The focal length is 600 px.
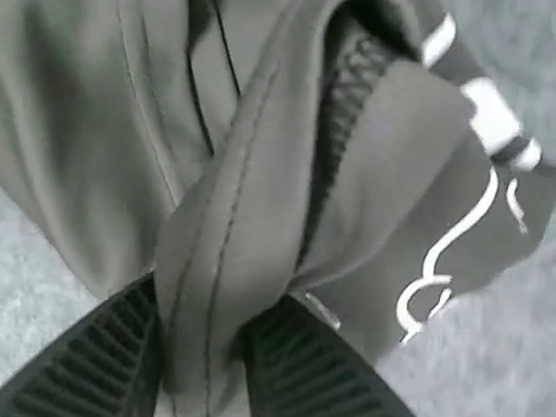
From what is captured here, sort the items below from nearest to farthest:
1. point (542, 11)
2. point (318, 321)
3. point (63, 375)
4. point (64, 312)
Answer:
point (63, 375), point (318, 321), point (542, 11), point (64, 312)

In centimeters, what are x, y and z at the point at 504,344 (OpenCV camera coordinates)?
(8.3, 4.9, 22.7)

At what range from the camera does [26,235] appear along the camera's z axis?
0.201 meters

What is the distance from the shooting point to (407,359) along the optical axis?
228 millimetres

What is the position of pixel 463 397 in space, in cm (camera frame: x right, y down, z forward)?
(7.0, 7.1, 23.5)

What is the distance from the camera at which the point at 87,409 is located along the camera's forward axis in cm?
8.9

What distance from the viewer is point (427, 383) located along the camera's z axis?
23.2cm

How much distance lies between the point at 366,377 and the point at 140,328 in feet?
0.136

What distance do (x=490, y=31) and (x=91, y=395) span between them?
154mm

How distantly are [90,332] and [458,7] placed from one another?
0.462ft

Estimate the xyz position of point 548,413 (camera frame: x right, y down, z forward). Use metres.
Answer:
(0.103, 0.078, 0.240)

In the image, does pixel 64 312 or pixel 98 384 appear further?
pixel 64 312

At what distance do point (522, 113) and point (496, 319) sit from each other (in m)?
0.076

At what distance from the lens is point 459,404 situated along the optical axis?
23.7 centimetres

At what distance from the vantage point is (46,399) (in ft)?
0.291

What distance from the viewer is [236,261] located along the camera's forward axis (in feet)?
0.361

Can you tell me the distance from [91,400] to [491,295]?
0.539 feet

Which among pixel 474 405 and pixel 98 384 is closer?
pixel 98 384

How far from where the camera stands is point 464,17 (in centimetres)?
18.2

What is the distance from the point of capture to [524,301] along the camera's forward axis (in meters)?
0.221

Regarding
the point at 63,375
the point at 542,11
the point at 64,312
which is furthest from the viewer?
the point at 64,312

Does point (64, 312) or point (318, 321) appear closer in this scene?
point (318, 321)

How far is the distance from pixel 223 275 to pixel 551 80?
0.134 m
